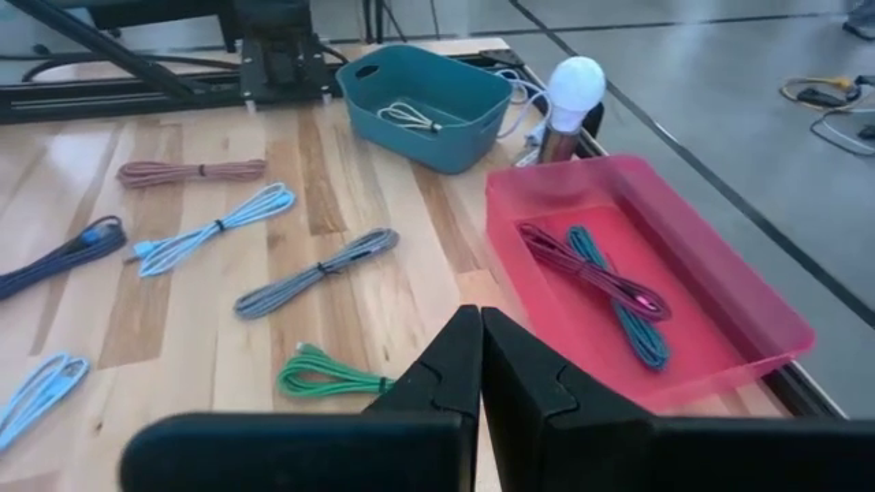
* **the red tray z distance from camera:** 39.2 centimetres
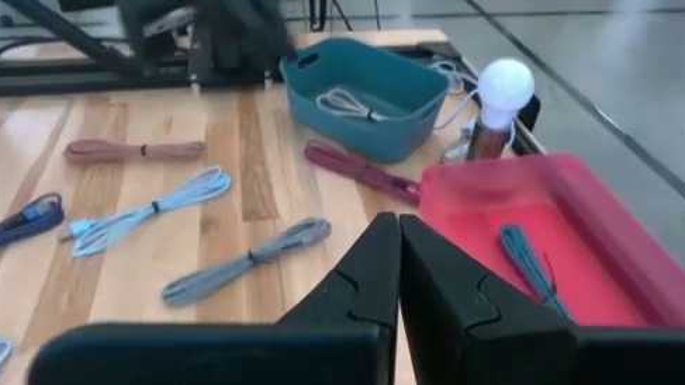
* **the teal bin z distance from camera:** 64.4 centimetres
